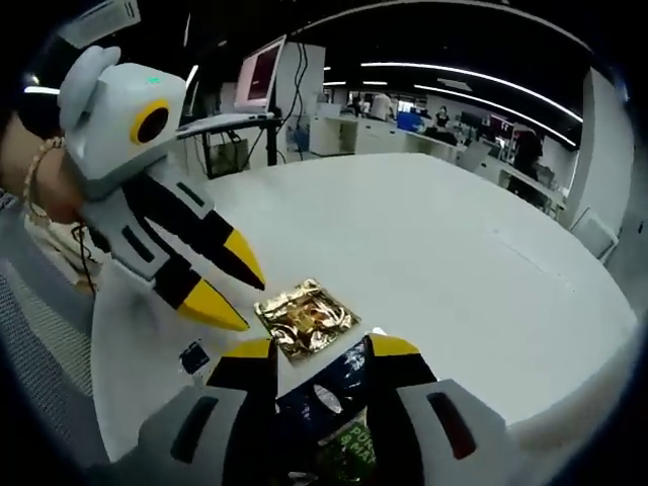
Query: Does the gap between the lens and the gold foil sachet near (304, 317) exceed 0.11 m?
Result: Yes
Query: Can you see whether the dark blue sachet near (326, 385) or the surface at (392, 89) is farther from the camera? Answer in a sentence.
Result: I think the surface at (392, 89).
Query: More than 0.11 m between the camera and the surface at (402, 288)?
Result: Yes
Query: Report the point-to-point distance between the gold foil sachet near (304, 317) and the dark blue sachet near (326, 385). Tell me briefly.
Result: 0.061 m
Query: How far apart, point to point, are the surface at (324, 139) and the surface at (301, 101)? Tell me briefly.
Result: Approximately 0.938 m.
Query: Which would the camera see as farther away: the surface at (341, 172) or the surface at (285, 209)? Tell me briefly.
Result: Looks like the surface at (341, 172).
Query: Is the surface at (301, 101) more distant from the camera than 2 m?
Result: Yes
